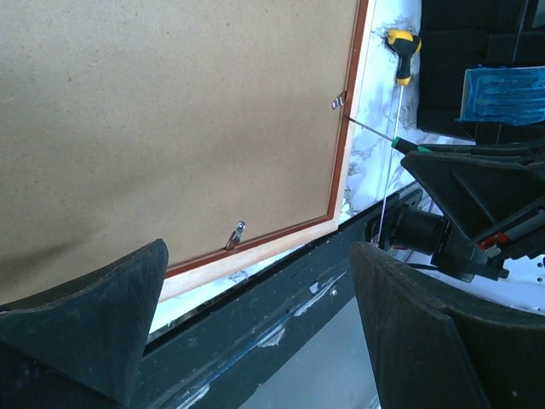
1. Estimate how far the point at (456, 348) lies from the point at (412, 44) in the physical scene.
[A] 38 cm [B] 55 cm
A
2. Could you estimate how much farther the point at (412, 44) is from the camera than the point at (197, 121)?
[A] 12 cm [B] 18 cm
B
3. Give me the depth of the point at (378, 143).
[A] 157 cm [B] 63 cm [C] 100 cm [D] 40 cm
D
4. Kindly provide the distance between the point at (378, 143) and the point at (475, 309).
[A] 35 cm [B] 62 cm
A
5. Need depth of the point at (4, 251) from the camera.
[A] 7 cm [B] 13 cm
B
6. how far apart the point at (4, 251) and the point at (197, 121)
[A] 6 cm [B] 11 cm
B
